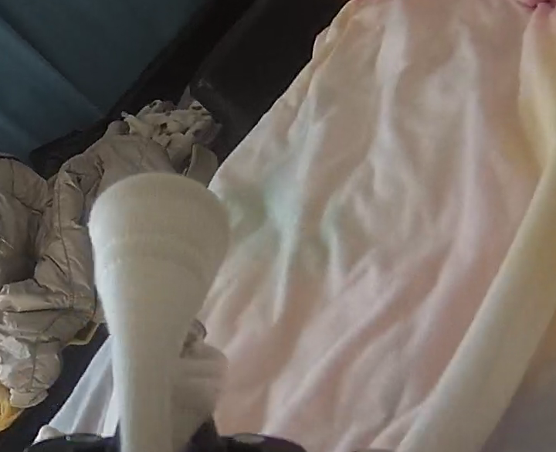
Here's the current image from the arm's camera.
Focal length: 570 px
From the lens, pixel (307, 145) is about 44 cm away.
Measured from the camera, pixel (388, 270) is 31 cm away.
The camera depth at pixel (406, 58) is 43 cm.
Ranking pixel (14, 207) and pixel (452, 73) by depth, the farther comes out as pixel (14, 207).
In camera coordinates, pixel (266, 24) has a depth of 94 cm.
